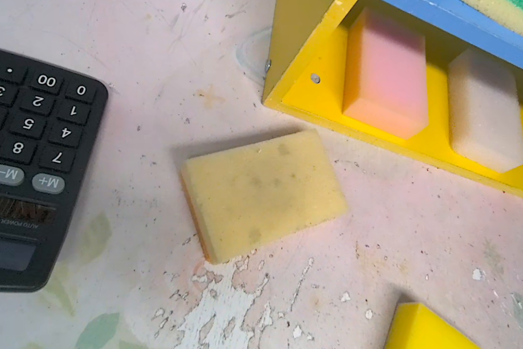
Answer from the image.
- If the image were displayed upside down on a monitor, which of the pink sponge at x=387, y=60 or the bright yellow sponge at x=425, y=345 would a viewer see further up the screen?
= the bright yellow sponge
- Does the pink sponge at x=387, y=60 fall inside the left half of the frame?
= no
